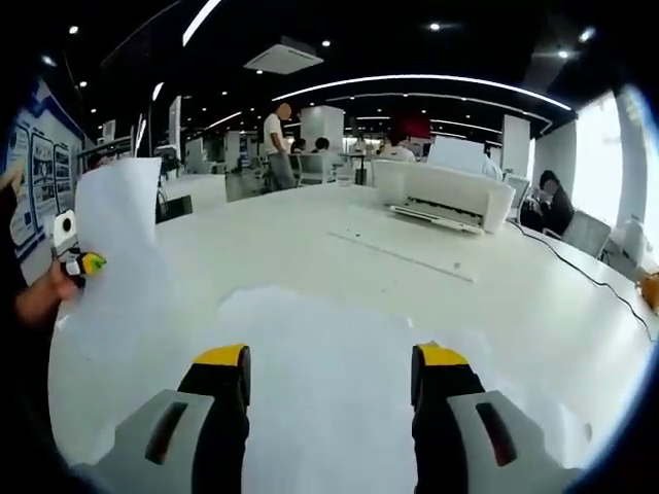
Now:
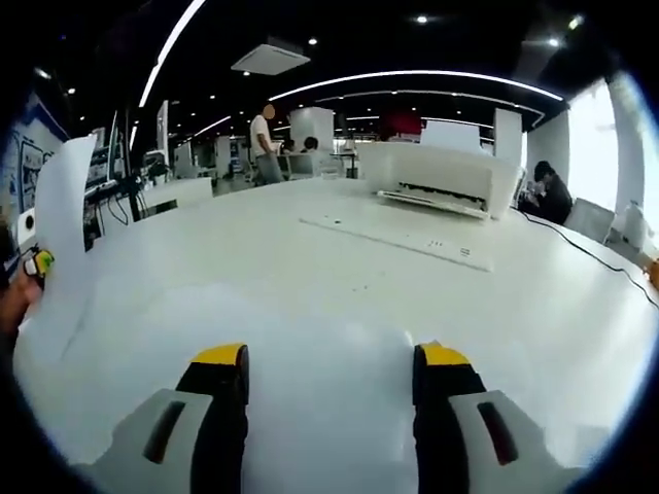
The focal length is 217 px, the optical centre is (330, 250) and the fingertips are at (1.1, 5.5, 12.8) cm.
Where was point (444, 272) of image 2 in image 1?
[442, 283]
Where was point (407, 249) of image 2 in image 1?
[411, 261]
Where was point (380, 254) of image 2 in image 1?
[386, 265]
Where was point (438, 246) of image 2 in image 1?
[438, 259]
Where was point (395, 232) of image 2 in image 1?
[401, 244]
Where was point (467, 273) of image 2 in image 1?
[463, 284]
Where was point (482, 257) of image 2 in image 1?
[477, 270]
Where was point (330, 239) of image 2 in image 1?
[340, 249]
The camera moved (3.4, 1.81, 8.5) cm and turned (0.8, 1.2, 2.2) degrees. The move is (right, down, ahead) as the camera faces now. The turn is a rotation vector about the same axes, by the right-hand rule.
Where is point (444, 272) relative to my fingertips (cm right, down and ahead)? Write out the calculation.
Same point in image 1: (442, 283)
Lens distortion: too large to triangulate
Depth by eye ~ 20.3 cm
Right of the camera ~ 11.9 cm
Down from the camera ~ 2.3 cm
From the fingertips = (right, down, depth) - fingertips = (11.9, 2.3, 20.3) - (1.1, 5.5, 12.8) = (10.8, -3.2, 7.5) cm
Between the fingers? no
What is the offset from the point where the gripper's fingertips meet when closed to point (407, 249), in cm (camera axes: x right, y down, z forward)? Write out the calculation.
Same point in image 1: (411, 261)
Lens distortion: small
With the camera's turn undone = (411, 261) rotated by (-0.8, -1.2, -2.2) degrees = (406, 261)
Disparity in y = 261 - 249 = 12 px
Pixels from centre = 261 - 250 = 11 px
Depth = (focal length * move down - pixels from centre * move ahead) / disparity = (217 * 1.81 - 11 * 8.5) / 12 = (392.77 - 93.5) / 12 = 299.27 / 12 = 24.9 cm
Right of the camera ~ 9.3 cm
Down from the camera ~ -0.1 cm
From the fingertips = (right, down, depth) - fingertips = (9.3, -0.1, 24.9) - (1.1, 5.5, 12.8) = (8.2, -5.6, 12.1) cm
Between the fingers? no
